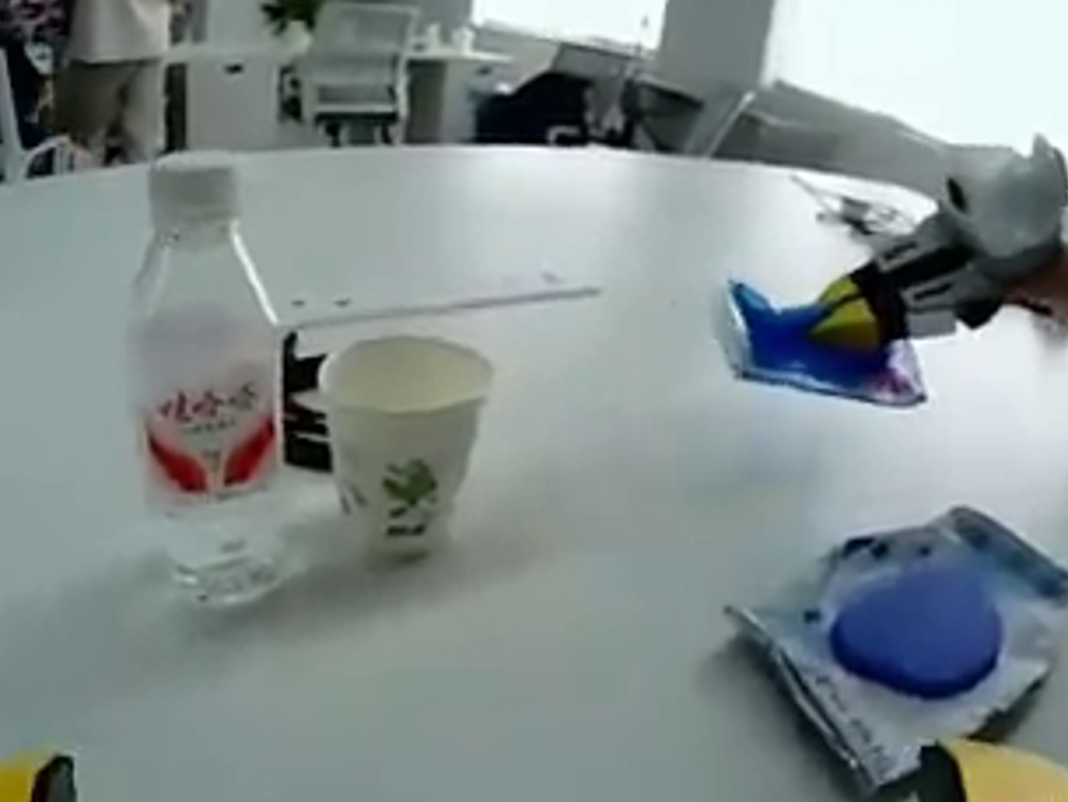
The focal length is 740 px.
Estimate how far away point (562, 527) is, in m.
0.360
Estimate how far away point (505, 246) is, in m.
0.706
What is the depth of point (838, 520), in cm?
38.9
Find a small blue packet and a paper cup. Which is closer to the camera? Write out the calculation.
Small blue packet: pixel (772, 344), depth ≈ 40.4 cm
Paper cup: pixel (414, 443), depth ≈ 29.0 cm
Depths: 29.0 < 40.4
Answer: paper cup
